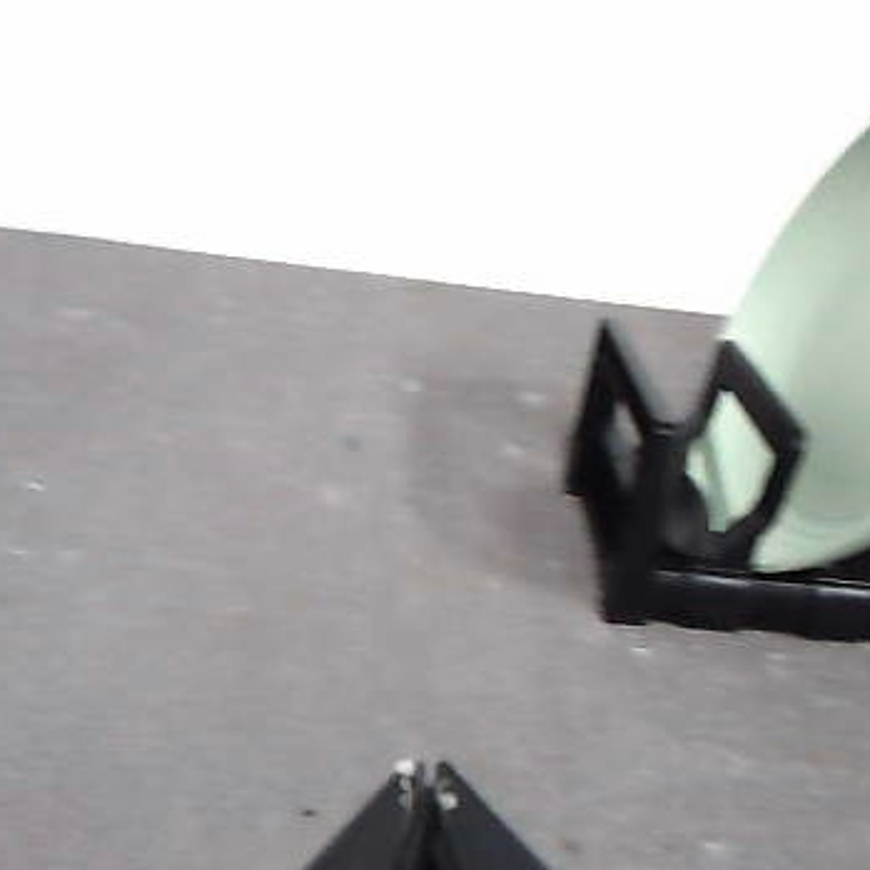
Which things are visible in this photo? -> A black rack, a pale green round object, a grey surface, a white background and the dark tips of a gripper are visible.
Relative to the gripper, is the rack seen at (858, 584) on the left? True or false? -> False
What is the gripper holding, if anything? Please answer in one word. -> Nothing
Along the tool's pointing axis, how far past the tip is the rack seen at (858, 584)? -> 28.3 centimetres
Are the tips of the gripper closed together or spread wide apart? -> Closed together
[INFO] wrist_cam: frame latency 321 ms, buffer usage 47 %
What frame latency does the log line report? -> 321 ms
